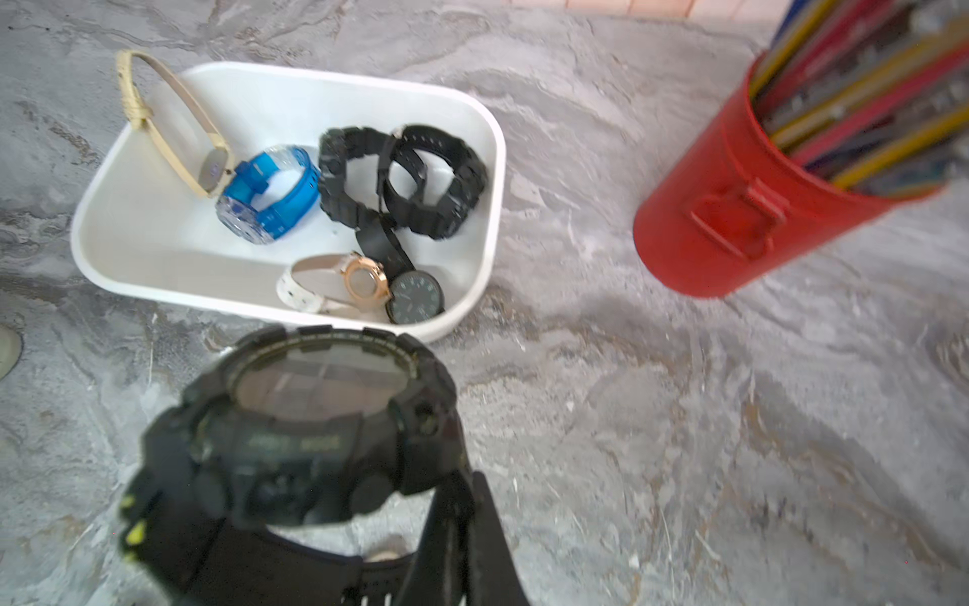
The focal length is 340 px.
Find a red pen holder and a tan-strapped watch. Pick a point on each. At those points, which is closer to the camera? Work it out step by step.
Red pen holder: at (738, 211), depth ≈ 18.3 cm
Tan-strapped watch: at (213, 178), depth ≈ 26.3 cm
Depths: 18.3 < 26.3
Closer to the camera: red pen holder
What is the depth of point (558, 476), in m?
0.217
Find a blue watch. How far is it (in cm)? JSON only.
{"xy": [257, 225], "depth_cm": 23.7}
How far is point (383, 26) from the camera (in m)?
0.361
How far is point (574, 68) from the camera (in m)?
0.337
